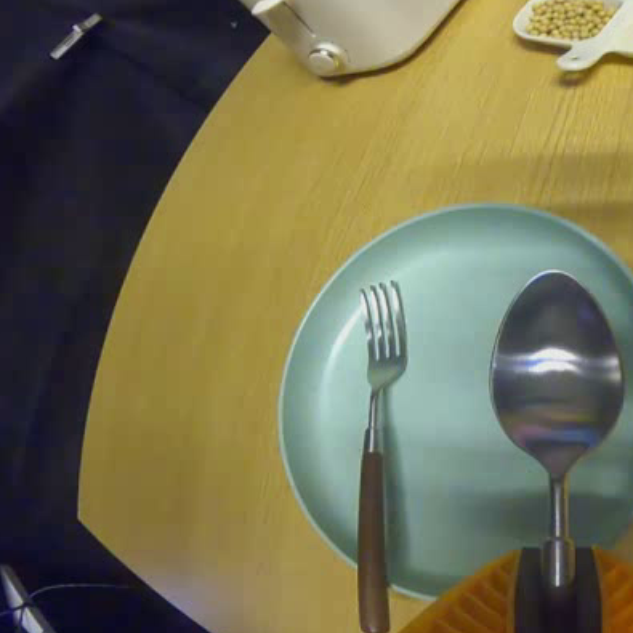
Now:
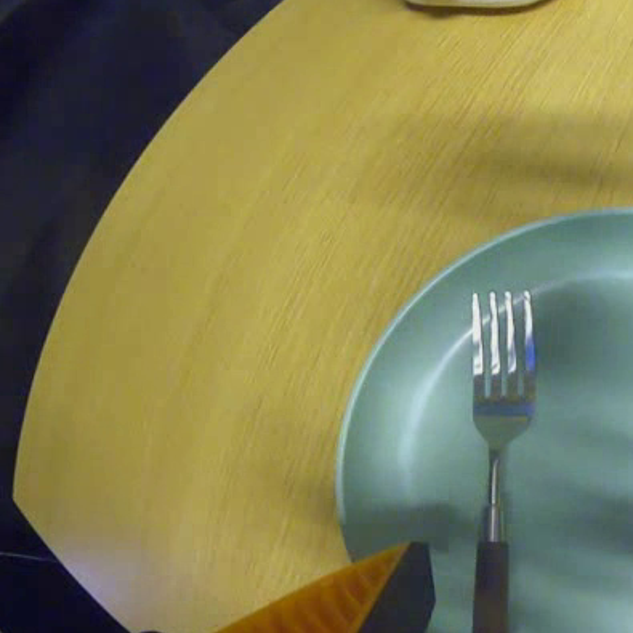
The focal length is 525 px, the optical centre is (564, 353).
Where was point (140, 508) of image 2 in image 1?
[175, 487]
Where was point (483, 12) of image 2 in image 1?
[371, 73]
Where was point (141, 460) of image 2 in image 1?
[174, 451]
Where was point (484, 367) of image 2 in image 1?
[372, 338]
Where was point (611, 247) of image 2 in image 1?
[442, 240]
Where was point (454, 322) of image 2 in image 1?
[347, 311]
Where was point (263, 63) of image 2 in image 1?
[222, 141]
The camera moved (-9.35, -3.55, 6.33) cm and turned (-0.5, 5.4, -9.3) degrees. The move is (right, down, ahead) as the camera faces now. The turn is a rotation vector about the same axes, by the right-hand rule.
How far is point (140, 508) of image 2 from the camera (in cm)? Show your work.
Match in image 1: (175, 487)
Lens distortion: too large to triangulate
Estimated depth ≈ 20.2 cm
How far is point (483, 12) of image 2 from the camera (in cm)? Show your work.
Match in image 1: (371, 73)
Lens distortion: too large to triangulate
Estimated depth ≈ 28.3 cm
